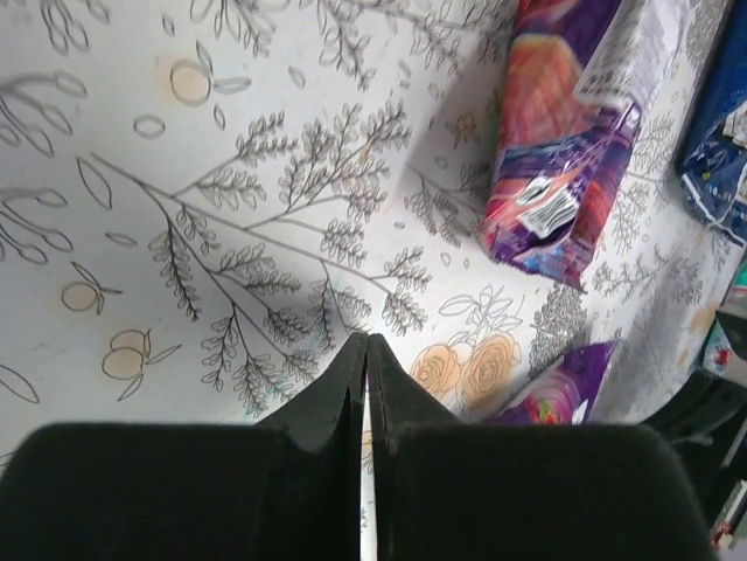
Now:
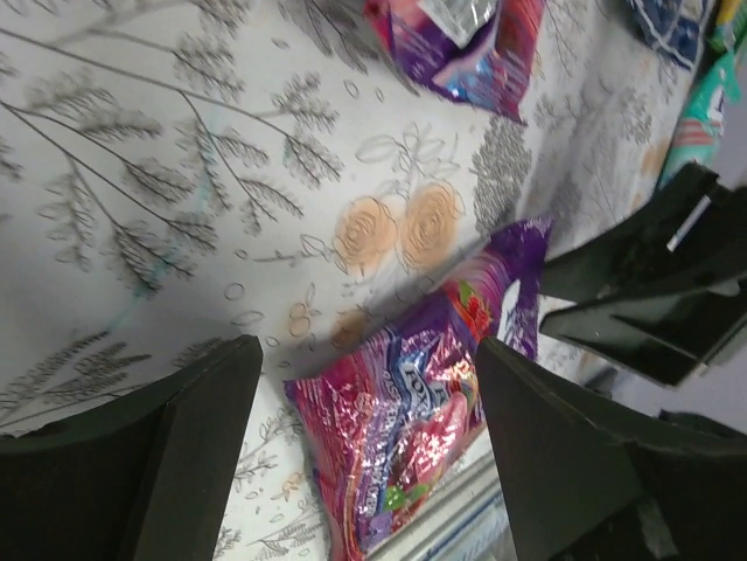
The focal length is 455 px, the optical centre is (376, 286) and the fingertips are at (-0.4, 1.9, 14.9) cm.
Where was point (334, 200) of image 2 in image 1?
[414, 346]
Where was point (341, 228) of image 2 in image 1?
[415, 369]
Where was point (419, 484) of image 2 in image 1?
out of view
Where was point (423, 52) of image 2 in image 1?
[511, 242]
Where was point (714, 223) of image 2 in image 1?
out of view
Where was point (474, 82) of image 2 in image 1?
[546, 258]
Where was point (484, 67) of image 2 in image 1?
[558, 250]
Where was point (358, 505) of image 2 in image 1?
out of view
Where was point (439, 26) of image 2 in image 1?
[529, 228]
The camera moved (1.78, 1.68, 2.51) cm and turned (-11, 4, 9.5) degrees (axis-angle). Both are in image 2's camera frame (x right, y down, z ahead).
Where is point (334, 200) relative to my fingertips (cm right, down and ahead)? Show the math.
Same point in image 1: (414, 346)
Lens distortion: small
Without the rotation = (414, 346) rotated by (11, -4, -9.5) degrees = (384, 254)
Parallax in y = 254 - 200 = 54 px
Pixels from centre = 254 - 286 = -32 px
Depth = (focal length * move down - pixels from centre * move ahead) / parallax = (455 * 1.68 - (-32) * 2.51) / 54 = (764.4 - (-80.32)) / 54 = 844.72 / 54 = 15.6 cm
Right of the camera = (x - centre x) * depth / focal length = (334 - 376) * 15.6 / 455 = -1.4 cm
Down from the camera = (y - centre y) * depth / focal length = (200 - 286) * 15.6 / 455 = -2.9 cm
From the fingertips = (right, down, depth) - fingertips = (-1.4, -2.9, 15.6) - (-0.4, 1.9, 14.9) = (-1.0, -4.8, 0.7) cm
Between the fingers? no
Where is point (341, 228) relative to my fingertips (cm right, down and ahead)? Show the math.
Same point in image 1: (415, 369)
Lens distortion: small
Without the rotation = (415, 369) rotated by (11, -4, -9.5) degrees = (389, 276)
Parallax in x = 389 - 341 = 48 px
Pixels from centre = 389 - 376 = 13 px
Depth = (focal length * move right - pixels from centre * move ahead) / parallax = (455 * 1.78 - 13 * 2.51) / 48 = (809.9 - 32.63) / 48 = 777.27 / 48 = 16.2 cm
Right of the camera = (x - centre x) * depth / focal length = (341 - 376) * 16.2 / 455 = -1.2 cm
Down from the camera = (y - centre y) * depth / focal length = (228 - 286) * 16.2 / 455 = -2.1 cm
From the fingertips = (right, down, depth) - fingertips = (-1.2, -2.1, 16.2) - (-0.4, 1.9, 14.9) = (-0.8, -4.0, 1.3) cm
Between the fingers? no
